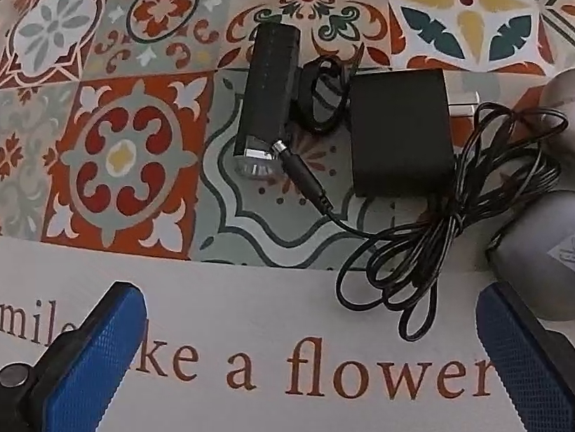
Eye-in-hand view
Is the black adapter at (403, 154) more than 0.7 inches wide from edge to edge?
yes
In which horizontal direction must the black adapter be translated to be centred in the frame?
left
